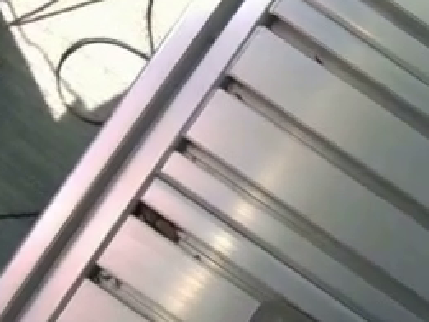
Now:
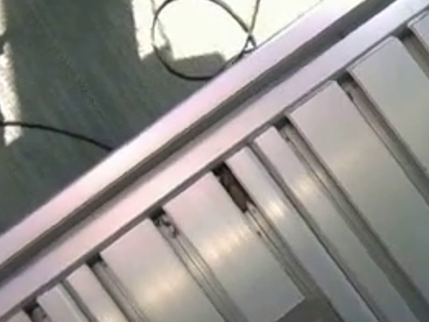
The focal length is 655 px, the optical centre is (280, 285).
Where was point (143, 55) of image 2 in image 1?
[58, 116]
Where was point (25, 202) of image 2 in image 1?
out of view
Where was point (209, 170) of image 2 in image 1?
[129, 212]
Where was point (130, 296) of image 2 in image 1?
out of view
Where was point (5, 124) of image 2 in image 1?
out of view
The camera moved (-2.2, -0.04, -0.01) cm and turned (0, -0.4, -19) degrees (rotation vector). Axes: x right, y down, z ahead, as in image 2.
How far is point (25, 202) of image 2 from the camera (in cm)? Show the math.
In image 1: out of view, so can't triangulate
Depth by eye ~ 116.9 cm
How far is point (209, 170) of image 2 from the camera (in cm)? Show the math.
In image 1: (129, 212)
Lens distortion: small
Without the rotation = (129, 212) rotated by (0, 0.4, 19) degrees = (166, 168)
Shift in x = 166 - 209 = -43 px
Pixels from centre = 166 - 280 = -114 px
Depth = (focal length * move right - pixels from centre * move ahead) / shift = (655 * (-2.2) - (-114) * (-0.01)) / (-43) = (-1441 - 1.14) / (-43) = -1442.14 / (-43) = 33.5 cm
